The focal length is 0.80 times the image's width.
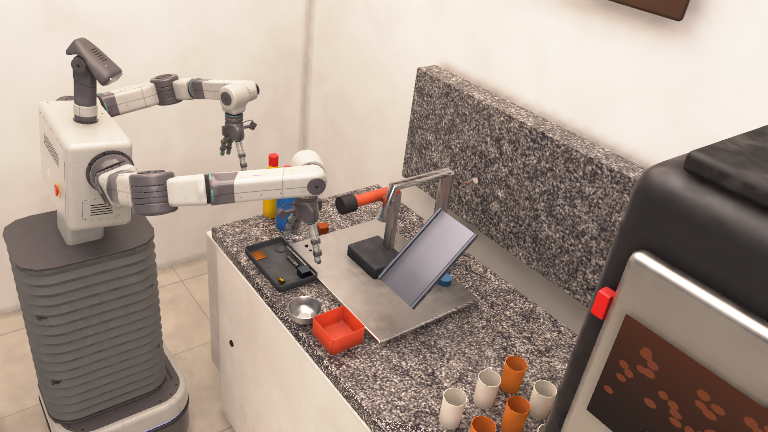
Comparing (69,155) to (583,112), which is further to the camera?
(583,112)

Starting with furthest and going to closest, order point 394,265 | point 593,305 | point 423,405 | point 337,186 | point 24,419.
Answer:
point 337,186 → point 24,419 → point 394,265 → point 423,405 → point 593,305

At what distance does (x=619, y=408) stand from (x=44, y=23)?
253.3 centimetres

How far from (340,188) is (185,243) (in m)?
0.90

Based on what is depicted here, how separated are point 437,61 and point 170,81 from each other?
1020mm

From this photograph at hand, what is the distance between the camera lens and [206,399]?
2.63 m

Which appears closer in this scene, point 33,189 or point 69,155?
point 69,155

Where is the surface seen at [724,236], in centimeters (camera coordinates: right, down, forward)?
(38.5, 2.3, 69.7)

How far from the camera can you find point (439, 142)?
2389mm

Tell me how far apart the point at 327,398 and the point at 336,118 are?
5.819ft

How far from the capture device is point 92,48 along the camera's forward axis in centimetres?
173.1

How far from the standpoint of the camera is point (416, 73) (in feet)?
7.88

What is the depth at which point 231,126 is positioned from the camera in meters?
2.04

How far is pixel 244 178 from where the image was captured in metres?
1.44

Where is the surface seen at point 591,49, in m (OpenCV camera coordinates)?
(0.639, -0.513, 1.901)

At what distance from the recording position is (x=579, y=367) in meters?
0.92

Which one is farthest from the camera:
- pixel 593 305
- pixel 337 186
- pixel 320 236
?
pixel 337 186

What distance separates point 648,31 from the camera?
1.74 metres

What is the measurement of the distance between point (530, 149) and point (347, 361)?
918 mm

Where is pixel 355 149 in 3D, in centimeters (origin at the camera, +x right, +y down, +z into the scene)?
(-14.3, -33.4, 309.5)

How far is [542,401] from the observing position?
1.54 meters

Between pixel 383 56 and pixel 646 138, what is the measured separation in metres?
1.29
